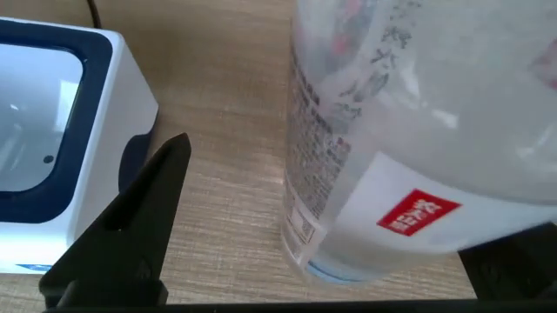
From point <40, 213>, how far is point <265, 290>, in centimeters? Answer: 11.3 centimeters
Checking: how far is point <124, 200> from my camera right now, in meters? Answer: 0.081 meters
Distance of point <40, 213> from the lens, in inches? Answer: 4.2 inches
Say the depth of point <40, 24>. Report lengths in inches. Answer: 5.3 inches
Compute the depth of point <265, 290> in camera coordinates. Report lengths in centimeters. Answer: 16.0 centimeters
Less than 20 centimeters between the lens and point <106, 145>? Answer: yes
